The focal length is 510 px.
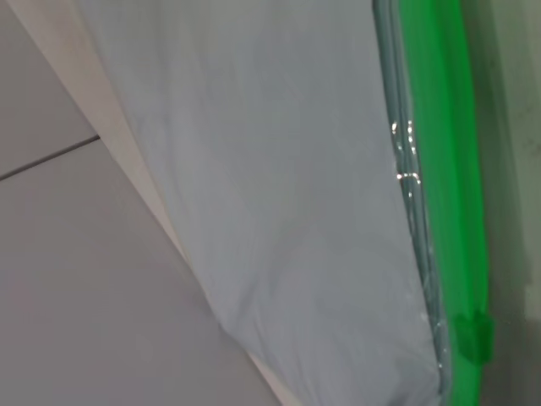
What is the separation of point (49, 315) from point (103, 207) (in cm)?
7.8

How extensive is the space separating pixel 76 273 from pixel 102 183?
6.7cm

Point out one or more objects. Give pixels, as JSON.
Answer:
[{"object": "pale sheet", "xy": [254, 187]}]

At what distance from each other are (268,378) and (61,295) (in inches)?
5.41

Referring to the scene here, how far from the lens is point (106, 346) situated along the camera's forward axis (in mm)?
309

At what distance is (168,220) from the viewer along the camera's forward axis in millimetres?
346

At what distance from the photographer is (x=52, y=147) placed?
365mm

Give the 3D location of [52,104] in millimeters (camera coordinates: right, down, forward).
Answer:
(-154, -73, 377)

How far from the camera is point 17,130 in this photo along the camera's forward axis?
364 millimetres

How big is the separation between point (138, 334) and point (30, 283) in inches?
2.87

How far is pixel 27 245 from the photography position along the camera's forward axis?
12.93 inches

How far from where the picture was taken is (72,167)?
361 millimetres

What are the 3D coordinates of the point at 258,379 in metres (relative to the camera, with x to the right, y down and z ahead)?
(-0.004, 0.110, 0.327)

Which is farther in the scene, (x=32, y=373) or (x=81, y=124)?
(x=81, y=124)

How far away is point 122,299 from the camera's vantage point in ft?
1.069

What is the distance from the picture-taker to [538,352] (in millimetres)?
147

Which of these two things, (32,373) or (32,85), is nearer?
(32,373)

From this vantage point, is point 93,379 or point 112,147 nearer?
point 93,379
